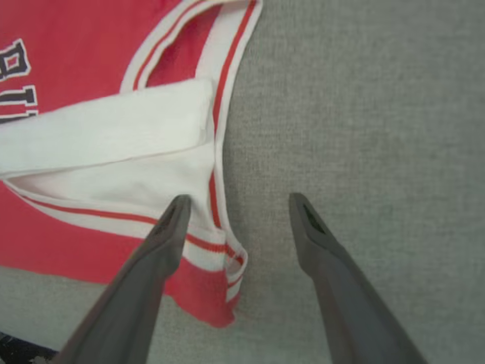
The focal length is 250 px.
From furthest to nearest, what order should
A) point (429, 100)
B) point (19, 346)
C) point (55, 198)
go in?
point (19, 346) > point (55, 198) > point (429, 100)

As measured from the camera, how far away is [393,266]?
0.113 meters

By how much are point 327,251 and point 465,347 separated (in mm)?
88

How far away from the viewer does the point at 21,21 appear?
14.7cm

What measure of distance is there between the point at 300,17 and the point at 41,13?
0.519 ft

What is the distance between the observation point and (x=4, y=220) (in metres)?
0.153

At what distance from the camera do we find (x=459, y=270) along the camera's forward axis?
10.5 centimetres

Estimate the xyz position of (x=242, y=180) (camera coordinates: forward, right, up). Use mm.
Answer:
(125, 0, 1)

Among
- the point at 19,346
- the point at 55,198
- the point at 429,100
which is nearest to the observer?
the point at 429,100

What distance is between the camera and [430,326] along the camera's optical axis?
0.358ft

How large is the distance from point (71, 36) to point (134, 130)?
83mm

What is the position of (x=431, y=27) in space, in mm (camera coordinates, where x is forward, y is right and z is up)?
(109, 83, 68)

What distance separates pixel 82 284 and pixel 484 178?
217mm

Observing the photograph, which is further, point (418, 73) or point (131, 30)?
point (131, 30)

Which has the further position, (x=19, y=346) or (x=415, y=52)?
(x=19, y=346)

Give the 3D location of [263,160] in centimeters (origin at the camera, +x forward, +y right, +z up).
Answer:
(12.3, 1.0, 1.1)

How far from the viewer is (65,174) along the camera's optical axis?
0.403 feet

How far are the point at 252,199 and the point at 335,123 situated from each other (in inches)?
2.07

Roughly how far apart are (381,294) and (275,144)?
0.084m

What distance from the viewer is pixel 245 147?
0.124 meters

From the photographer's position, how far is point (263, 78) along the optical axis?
0.402ft

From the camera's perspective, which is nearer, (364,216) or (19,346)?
(364,216)

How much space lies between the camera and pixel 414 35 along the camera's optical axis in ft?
0.364
